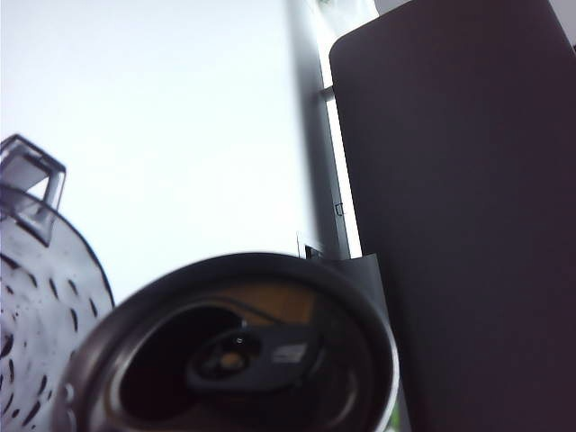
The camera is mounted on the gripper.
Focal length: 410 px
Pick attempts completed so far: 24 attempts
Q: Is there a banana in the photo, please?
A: No, there is no banana in the photo.
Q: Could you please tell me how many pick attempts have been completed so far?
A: So far, 24 pick attempts have been completed.
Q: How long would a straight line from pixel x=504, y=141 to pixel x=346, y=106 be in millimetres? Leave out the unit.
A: 242
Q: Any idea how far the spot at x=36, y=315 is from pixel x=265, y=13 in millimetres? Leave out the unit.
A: 543
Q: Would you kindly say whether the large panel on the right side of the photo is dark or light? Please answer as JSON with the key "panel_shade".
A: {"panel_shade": "dark"}
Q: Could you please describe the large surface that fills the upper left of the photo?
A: It is a plain, bright white surface.
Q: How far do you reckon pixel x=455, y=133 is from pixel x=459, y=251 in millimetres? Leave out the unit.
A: 161
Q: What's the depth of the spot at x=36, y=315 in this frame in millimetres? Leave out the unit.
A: 136
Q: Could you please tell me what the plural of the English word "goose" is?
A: Geese
